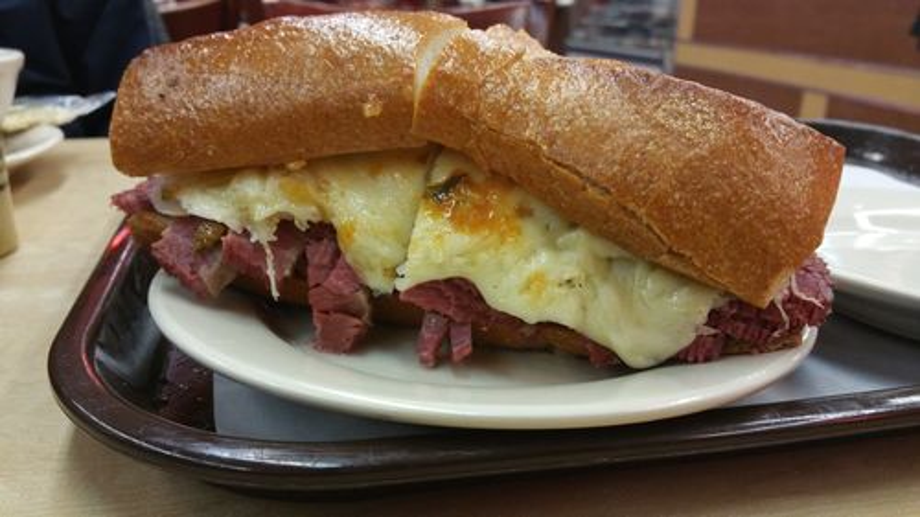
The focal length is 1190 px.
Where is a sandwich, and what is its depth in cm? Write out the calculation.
Pixel: (475, 190)
Edge pixels: (111, 135), (817, 245)
Span in pixels = √((817 − 111)² + (245 − 135)²) = 715 px
Real span ≈ 24.9 cm
Distance from the camera = focal length × real span ÷ span in pixels = 1190 × 24.9 ÷ 715 = 41.4 cm
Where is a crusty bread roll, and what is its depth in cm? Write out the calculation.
Pixel: (508, 124)
Edge pixels: (133, 63), (834, 195)
Span in pixels = √((834 − 133)² + (195 − 63)²) = 713 px
Real span ≈ 24.4 cm
Distance from the camera = focal length × real span ÷ span in pixels = 1190 × 24.4 ÷ 713 = 40.7 cm
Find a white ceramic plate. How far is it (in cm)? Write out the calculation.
Pixel: (442, 389)
Edge pixels: (161, 328), (801, 361)
Span in pixels = √((801 − 161)² + (361 − 328)²) = 641 px
Real span ≈ 20.5 cm
Distance from the camera = focal length × real span ÷ span in pixels = 1190 × 20.5 ÷ 641 = 38.1 cm
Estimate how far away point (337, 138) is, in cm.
42.6
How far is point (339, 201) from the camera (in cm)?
42.3
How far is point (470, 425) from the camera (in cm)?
35.3
